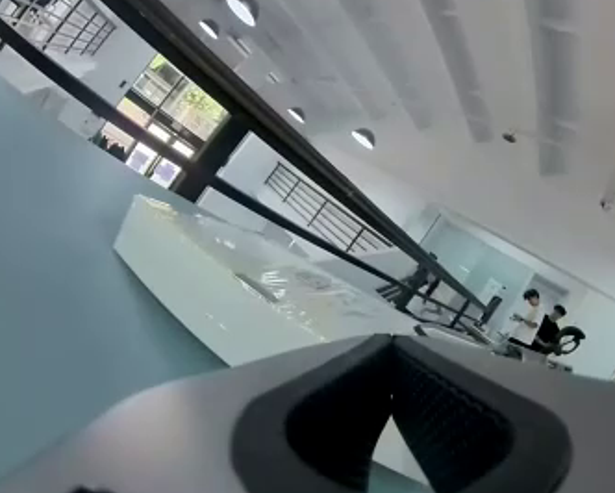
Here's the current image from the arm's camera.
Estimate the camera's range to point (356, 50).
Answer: about 4.33 meters
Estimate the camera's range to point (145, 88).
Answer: about 6.15 meters
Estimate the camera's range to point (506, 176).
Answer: about 4.14 meters
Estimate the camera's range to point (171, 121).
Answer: about 6.78 meters
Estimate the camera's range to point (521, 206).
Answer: about 3.87 meters
